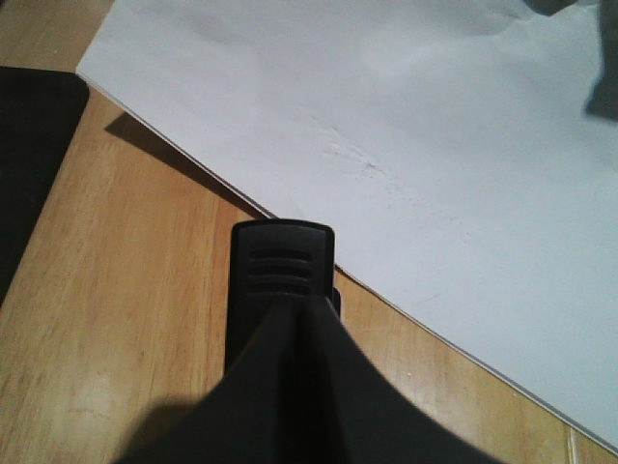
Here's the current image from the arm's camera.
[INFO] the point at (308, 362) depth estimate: 92 millimeters
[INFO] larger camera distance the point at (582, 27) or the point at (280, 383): the point at (582, 27)
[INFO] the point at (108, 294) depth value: 225 millimeters
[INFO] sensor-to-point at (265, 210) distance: 238 millimeters
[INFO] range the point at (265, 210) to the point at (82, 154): 106 millimeters
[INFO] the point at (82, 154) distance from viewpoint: 258 millimeters
